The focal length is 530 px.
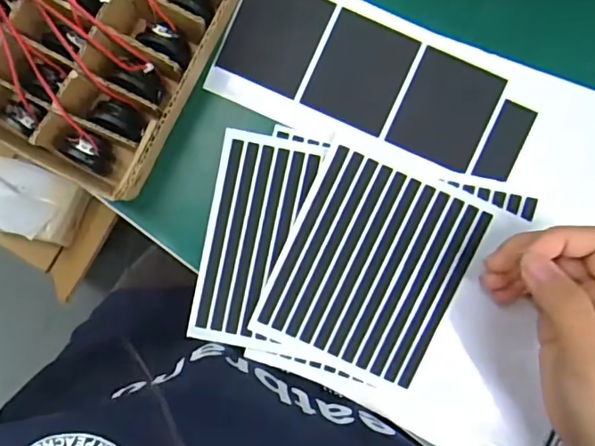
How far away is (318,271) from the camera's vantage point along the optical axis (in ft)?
1.008

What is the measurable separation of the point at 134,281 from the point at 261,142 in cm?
24.6

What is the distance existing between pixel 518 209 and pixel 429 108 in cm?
7.6

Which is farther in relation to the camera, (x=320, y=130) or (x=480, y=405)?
(x=480, y=405)

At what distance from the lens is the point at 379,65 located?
12.21 inches

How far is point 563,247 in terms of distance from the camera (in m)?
0.263

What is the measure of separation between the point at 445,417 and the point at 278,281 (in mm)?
193

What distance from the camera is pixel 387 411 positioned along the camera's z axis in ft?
1.430

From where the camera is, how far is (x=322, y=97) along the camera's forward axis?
30.6cm

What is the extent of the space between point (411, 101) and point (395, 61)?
0.080 ft

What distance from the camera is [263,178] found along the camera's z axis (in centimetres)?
30.7

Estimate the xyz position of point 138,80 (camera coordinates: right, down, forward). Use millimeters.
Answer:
(-85, -76, 275)

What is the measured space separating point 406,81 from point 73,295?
1.835 ft

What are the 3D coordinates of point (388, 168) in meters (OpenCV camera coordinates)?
(0.050, -0.031, 0.304)

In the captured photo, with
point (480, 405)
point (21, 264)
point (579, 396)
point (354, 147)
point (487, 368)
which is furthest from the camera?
point (21, 264)

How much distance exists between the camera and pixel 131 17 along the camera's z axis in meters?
0.286

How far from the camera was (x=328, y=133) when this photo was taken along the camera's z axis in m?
0.302

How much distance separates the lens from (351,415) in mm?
294

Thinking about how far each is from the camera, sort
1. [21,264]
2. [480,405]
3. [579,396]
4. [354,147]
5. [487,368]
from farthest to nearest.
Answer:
1. [21,264]
2. [480,405]
3. [487,368]
4. [354,147]
5. [579,396]

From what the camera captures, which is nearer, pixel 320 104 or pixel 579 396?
pixel 579 396

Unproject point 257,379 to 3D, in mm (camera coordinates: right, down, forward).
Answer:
(-22, 84, 285)

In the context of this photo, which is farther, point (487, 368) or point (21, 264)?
point (21, 264)

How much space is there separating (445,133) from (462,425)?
21.8 centimetres
